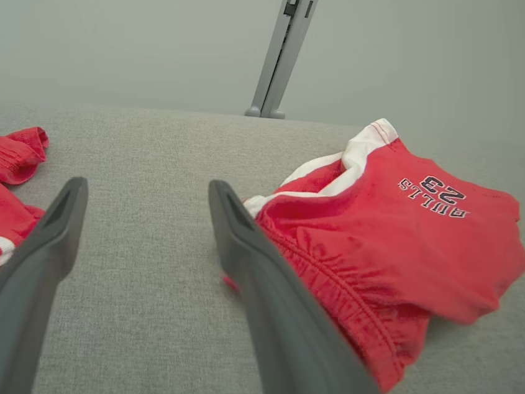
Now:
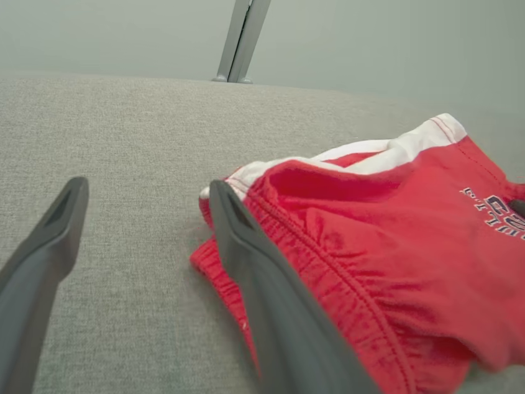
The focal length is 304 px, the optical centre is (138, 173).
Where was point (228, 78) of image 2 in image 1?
[262, 110]
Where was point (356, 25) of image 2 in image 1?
[386, 64]
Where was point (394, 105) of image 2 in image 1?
[417, 143]
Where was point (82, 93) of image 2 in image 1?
[141, 127]
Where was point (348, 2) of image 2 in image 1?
[377, 42]
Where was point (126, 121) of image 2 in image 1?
[180, 152]
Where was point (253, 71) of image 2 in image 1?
[285, 104]
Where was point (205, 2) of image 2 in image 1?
[242, 42]
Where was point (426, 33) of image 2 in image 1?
[457, 71]
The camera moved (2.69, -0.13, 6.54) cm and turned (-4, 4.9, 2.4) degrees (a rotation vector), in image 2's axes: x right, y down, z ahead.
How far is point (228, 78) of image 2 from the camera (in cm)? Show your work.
Same point in image 1: (262, 110)
Lens distortion: small
Corrected for the turn = (262, 110) rotated by (4, -4.9, -2.4) degrees = (231, 85)
Parallax in y = 85 - 78 = 7 px, too small to triangulate
Estimated depth: about 74.8 cm
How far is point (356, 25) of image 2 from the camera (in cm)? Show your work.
Same point in image 1: (386, 64)
Lens distortion: too large to triangulate
Estimated depth: about 67.0 cm
